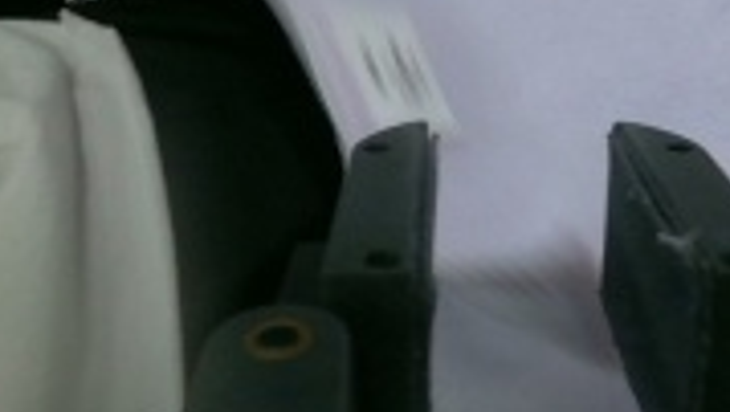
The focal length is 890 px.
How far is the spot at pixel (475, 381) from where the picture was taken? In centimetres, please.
16.0

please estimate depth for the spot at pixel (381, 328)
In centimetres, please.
7.6

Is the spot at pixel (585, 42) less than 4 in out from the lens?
No.

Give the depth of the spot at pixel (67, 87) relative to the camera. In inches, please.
11.6

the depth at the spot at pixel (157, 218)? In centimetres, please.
27.1

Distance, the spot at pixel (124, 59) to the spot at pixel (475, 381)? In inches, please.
7.6

